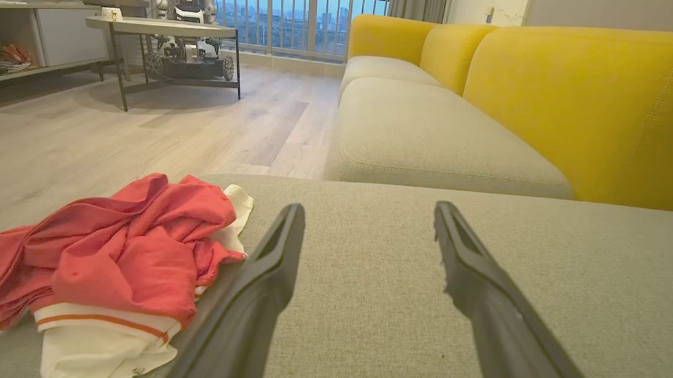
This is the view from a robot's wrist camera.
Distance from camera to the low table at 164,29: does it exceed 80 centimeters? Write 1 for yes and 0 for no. 1
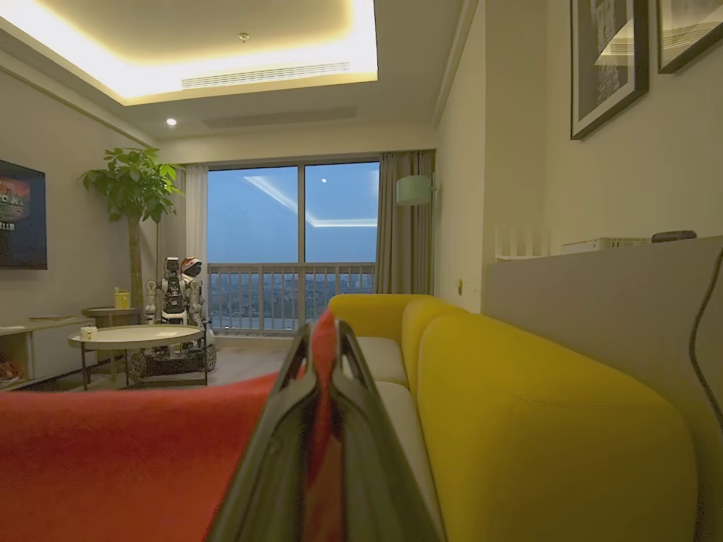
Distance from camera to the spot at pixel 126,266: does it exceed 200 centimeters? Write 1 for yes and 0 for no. 1
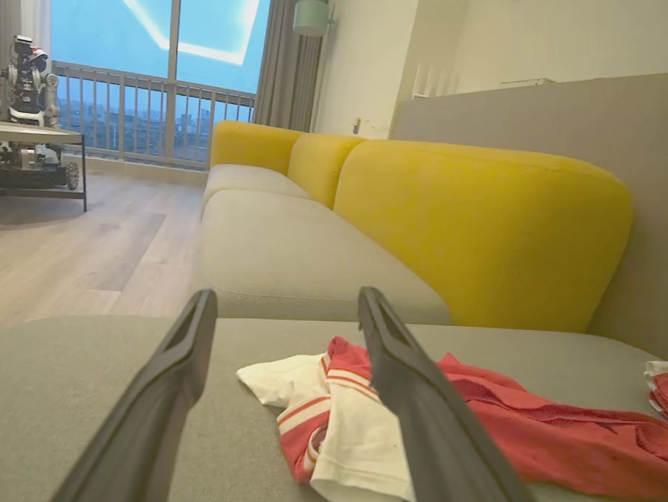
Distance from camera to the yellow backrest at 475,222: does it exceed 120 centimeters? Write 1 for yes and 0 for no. 0
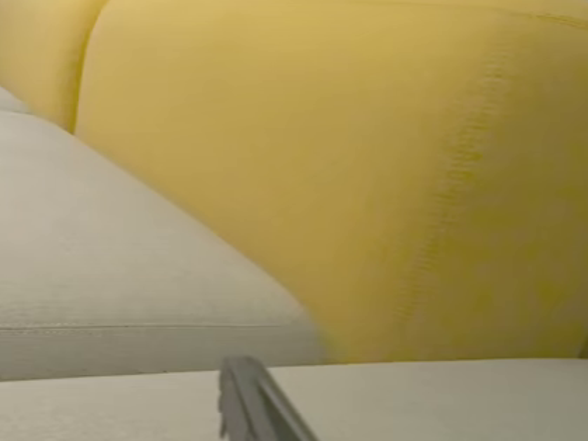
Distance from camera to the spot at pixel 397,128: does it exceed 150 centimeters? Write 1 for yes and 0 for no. 0
